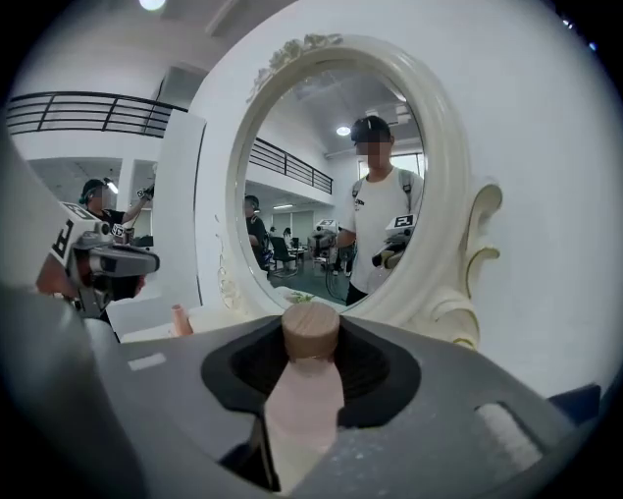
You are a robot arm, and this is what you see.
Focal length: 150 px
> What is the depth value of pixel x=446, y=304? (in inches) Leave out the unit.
5.0
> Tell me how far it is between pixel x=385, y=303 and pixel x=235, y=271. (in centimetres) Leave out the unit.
34.3
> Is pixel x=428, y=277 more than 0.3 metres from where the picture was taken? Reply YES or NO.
NO
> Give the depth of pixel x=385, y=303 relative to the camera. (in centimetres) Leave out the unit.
17.1
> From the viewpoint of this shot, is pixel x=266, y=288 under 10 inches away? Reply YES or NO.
NO
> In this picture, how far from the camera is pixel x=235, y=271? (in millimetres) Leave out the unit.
357
